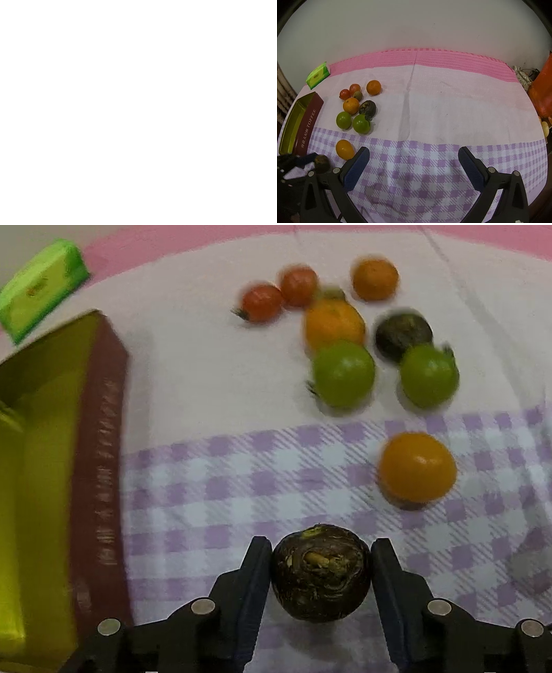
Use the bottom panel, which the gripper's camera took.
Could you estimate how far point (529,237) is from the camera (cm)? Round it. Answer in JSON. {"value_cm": 28}
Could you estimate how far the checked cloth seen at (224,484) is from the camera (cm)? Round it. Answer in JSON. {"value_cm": 17}
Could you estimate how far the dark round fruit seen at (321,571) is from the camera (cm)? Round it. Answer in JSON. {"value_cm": 10}
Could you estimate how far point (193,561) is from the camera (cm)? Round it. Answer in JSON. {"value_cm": 16}
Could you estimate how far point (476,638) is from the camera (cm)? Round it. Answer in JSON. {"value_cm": 5}
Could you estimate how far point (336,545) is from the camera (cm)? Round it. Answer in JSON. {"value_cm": 11}
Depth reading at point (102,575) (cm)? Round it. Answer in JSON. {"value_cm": 13}
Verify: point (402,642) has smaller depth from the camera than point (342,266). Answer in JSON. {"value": true}
